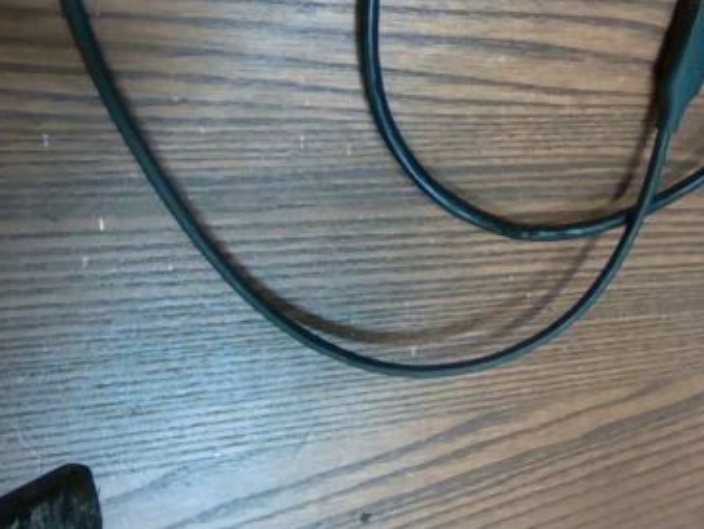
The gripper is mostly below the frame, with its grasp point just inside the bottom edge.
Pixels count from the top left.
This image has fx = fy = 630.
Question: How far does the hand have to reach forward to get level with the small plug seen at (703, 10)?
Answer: Approximately 12.4 cm.

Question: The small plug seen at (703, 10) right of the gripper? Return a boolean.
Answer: True

